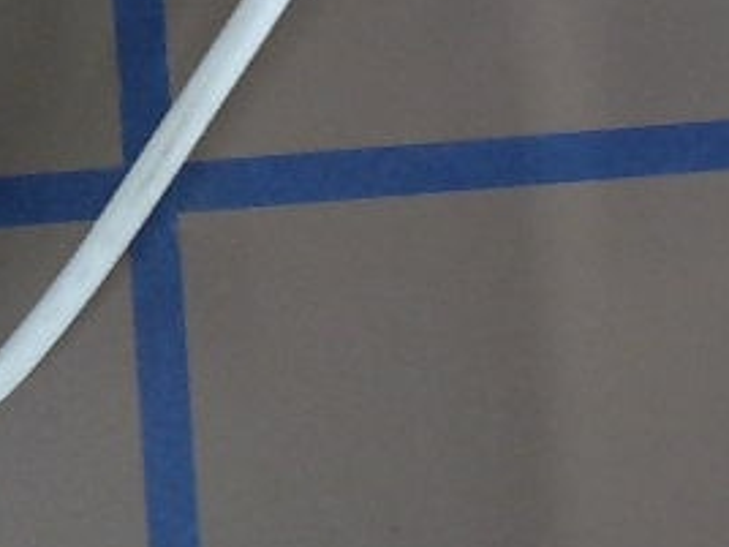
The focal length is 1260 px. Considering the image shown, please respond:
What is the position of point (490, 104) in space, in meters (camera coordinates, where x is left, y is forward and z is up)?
(-0.025, 0.250, 0.034)

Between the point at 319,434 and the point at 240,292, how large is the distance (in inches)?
1.27

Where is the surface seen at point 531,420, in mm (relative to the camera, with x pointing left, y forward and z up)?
(-34, 256, -29)

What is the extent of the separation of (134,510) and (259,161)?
0.240 ft

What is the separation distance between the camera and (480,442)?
25.6 cm

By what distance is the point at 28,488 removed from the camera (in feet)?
0.85

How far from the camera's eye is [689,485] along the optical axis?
256mm

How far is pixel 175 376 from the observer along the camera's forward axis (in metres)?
0.26

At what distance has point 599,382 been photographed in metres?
0.25

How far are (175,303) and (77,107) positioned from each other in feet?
0.14

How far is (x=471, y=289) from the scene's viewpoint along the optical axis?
253mm

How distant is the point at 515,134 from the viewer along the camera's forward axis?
25.0cm

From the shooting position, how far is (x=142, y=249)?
0.25m

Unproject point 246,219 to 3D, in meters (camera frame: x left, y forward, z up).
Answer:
(0.023, 0.253, 0.011)

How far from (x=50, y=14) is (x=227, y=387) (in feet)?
0.27

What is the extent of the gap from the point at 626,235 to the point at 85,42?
0.11 meters

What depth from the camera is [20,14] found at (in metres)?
0.25

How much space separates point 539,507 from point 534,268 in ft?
0.16
